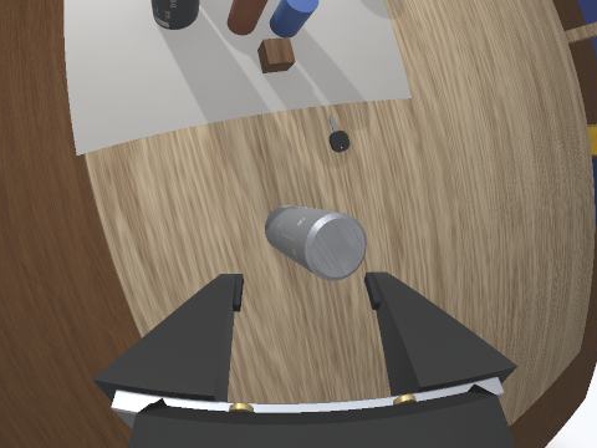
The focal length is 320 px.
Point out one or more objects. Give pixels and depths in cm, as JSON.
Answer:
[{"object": "key", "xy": [338, 138], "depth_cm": 37.4}, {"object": "can", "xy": [317, 239], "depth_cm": 23.4}, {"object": "block", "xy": [276, 55], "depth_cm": 31.2}, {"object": "cylinder", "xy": [245, 15], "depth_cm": 28.0}]

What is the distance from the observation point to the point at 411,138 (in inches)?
16.29

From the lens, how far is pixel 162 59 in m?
0.300

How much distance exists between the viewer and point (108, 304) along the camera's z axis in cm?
103.7

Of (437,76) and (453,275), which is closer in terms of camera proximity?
(437,76)

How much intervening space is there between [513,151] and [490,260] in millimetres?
205

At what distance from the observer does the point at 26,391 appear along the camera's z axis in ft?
3.014

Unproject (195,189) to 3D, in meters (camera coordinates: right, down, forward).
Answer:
(-0.109, -0.037, 0.329)

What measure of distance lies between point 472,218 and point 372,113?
0.784 ft

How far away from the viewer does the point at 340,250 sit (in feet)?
0.792

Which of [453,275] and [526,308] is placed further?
[526,308]

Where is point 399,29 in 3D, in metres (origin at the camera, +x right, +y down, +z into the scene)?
(0.153, -0.280, 0.395)

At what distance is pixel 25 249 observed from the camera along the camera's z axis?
2.961 ft

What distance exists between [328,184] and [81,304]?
1.111 metres

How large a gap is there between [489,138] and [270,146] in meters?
0.382

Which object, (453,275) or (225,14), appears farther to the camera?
(453,275)

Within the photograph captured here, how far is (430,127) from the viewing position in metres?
0.425

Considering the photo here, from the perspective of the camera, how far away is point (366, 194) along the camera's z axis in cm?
39.7
